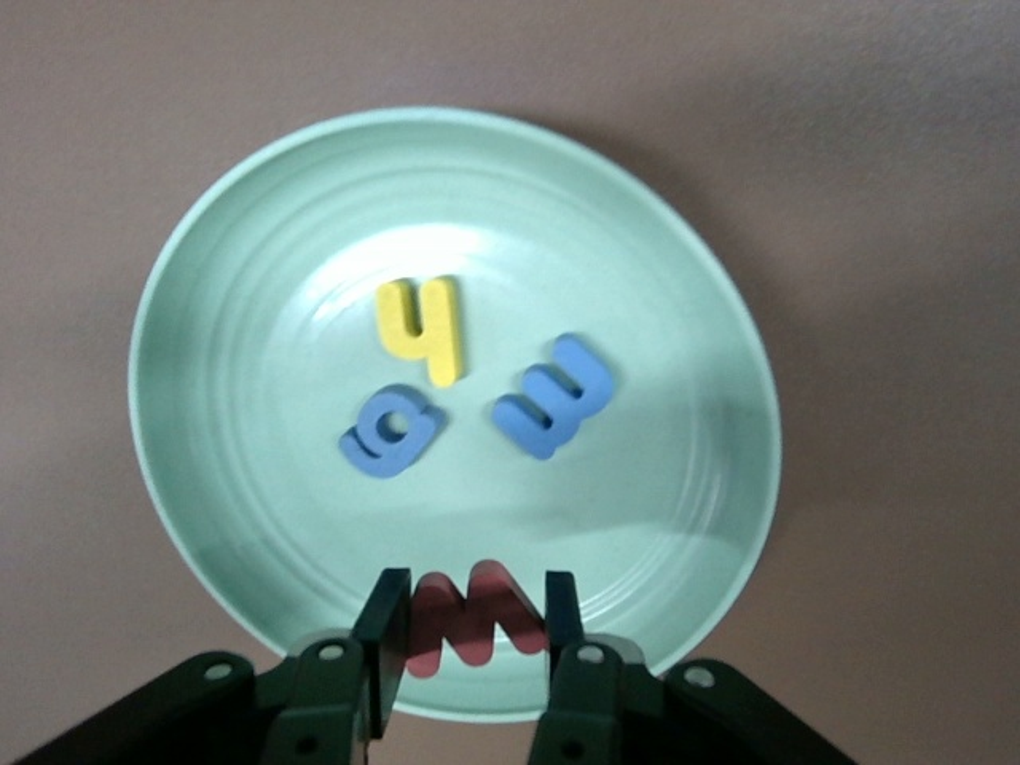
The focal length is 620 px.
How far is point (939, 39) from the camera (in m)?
0.156
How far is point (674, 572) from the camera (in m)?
0.202
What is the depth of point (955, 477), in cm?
19.2
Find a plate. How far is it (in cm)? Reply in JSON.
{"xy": [260, 357], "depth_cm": 20.7}
